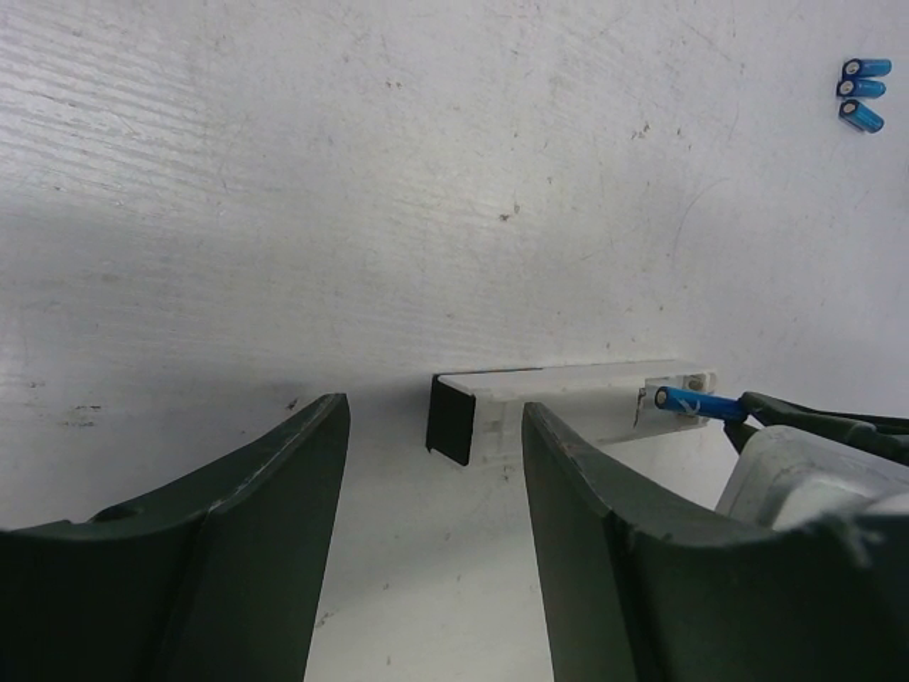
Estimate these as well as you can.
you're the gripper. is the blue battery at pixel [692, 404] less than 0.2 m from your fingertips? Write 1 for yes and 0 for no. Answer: 1
